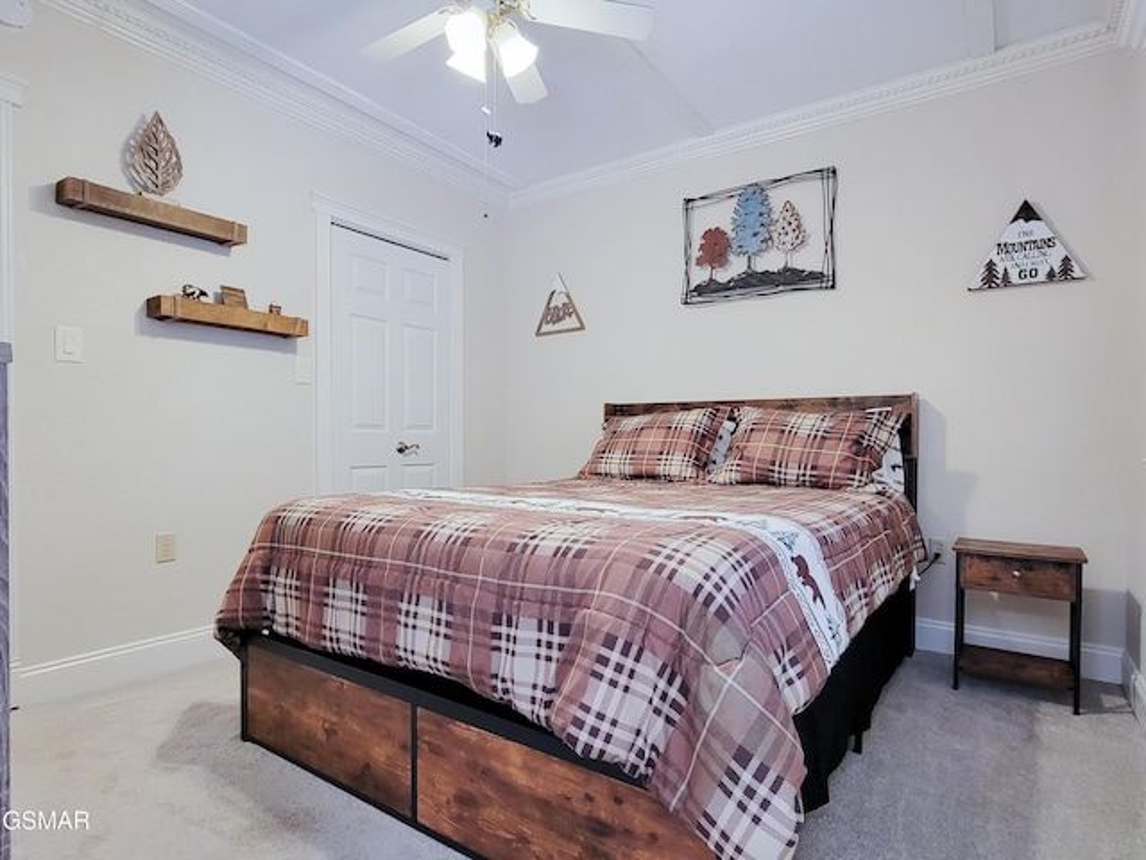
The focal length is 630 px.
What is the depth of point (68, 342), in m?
2.241
